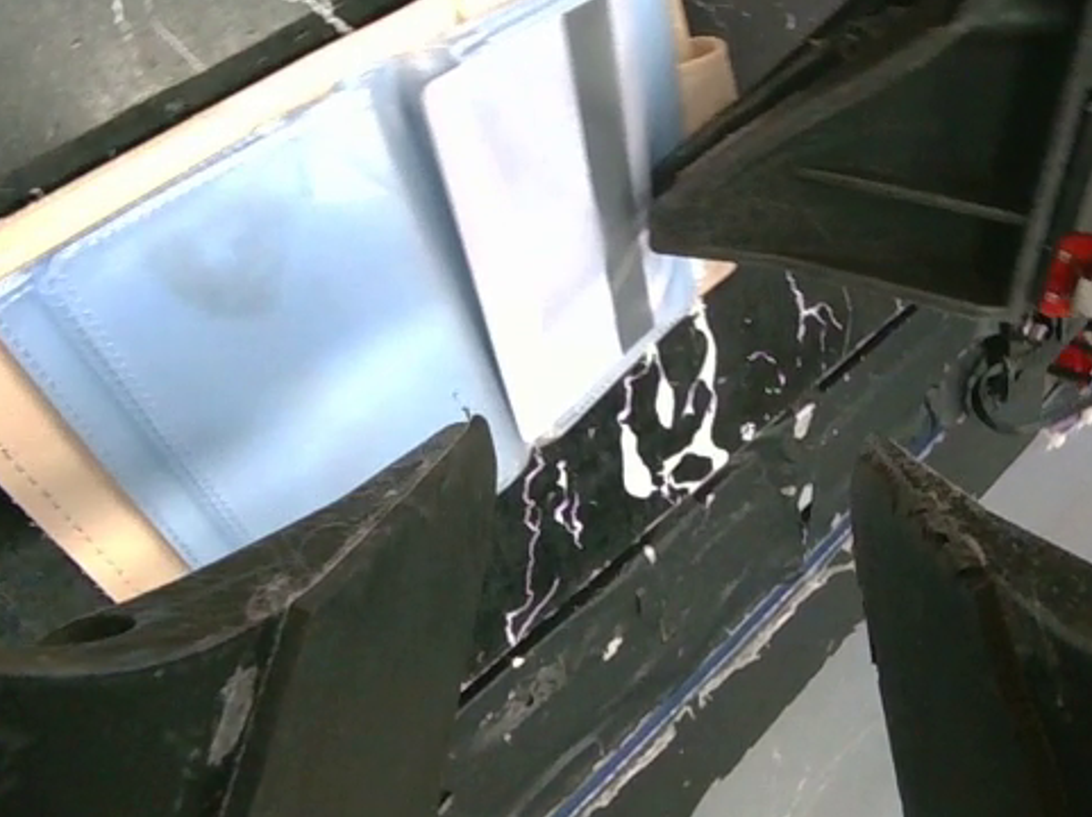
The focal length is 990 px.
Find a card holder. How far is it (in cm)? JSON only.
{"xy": [246, 334], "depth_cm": 16.7}
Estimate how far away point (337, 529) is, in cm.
9.8
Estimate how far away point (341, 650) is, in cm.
8.3
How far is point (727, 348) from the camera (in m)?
0.28
